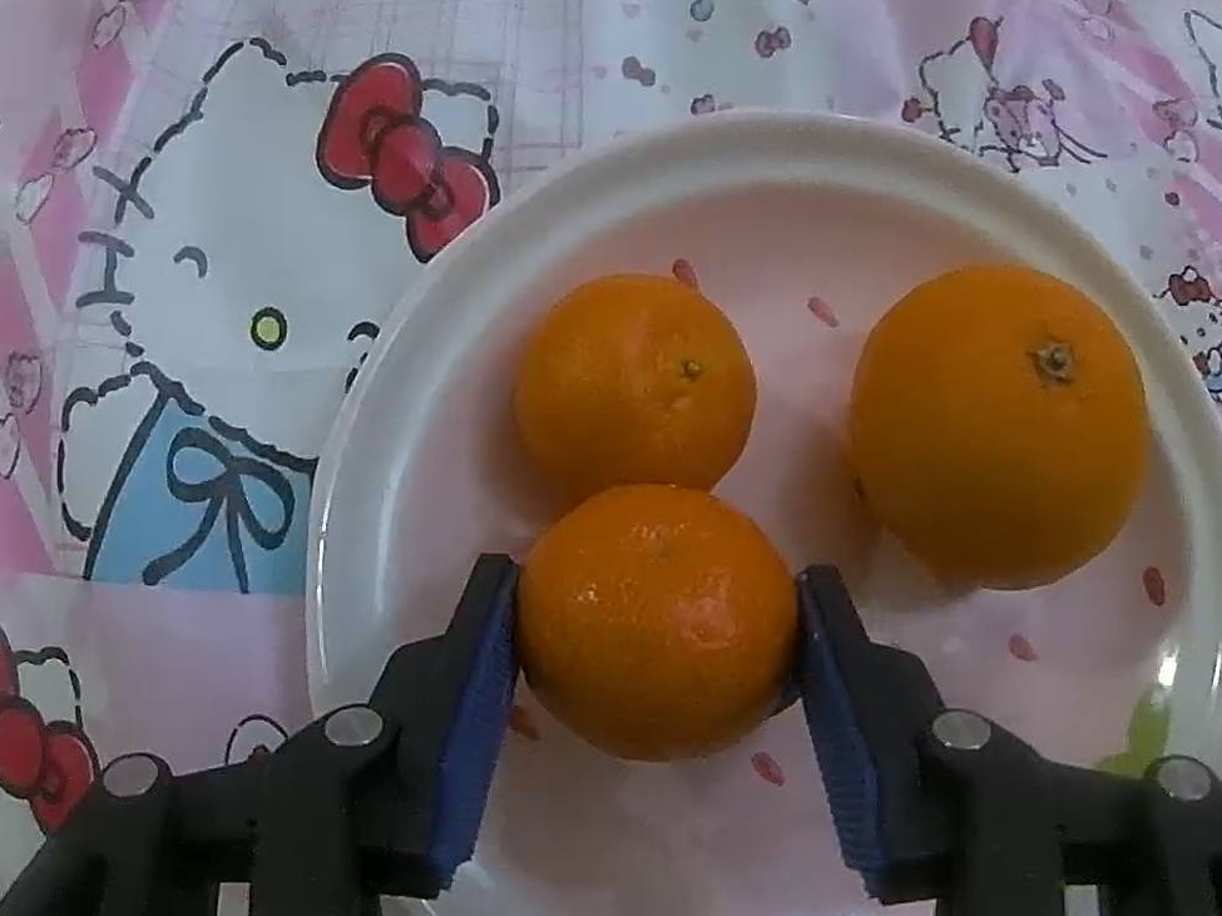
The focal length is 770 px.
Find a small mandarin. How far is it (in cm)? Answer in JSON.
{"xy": [636, 385], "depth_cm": 13.0}
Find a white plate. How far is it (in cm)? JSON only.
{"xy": [1202, 534], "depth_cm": 14.4}
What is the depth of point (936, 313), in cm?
13.1
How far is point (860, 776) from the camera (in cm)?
7.3
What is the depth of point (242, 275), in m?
0.15
